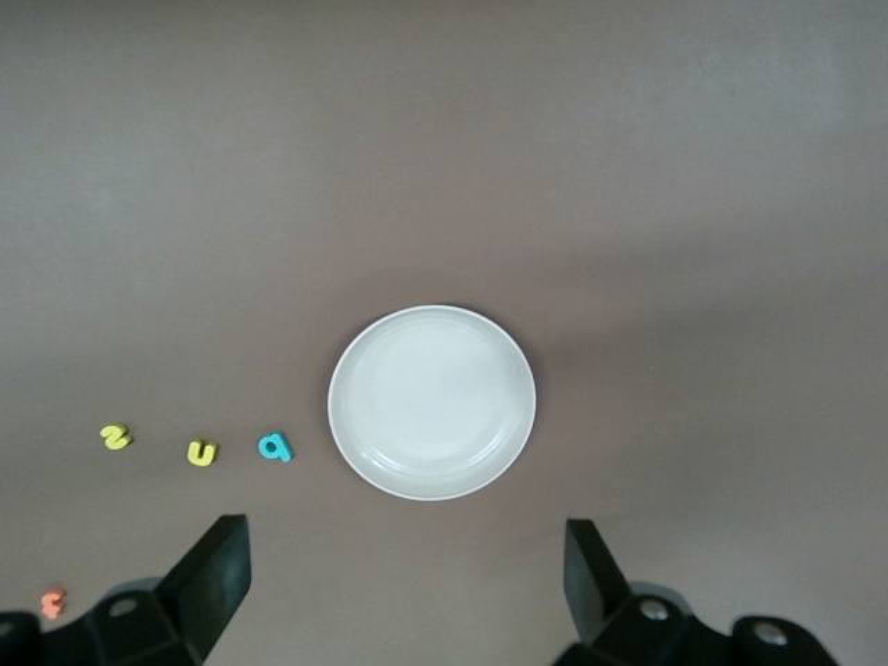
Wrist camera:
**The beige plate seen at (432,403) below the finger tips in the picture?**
No.

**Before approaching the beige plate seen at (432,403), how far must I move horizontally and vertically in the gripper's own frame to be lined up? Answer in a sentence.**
Go 0.001 metres to the left and 0.051 metres down.

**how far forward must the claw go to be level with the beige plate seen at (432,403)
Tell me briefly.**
Something like 0.368 metres.

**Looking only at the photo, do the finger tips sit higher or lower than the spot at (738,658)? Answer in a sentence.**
The finger tips are higher in the photo.

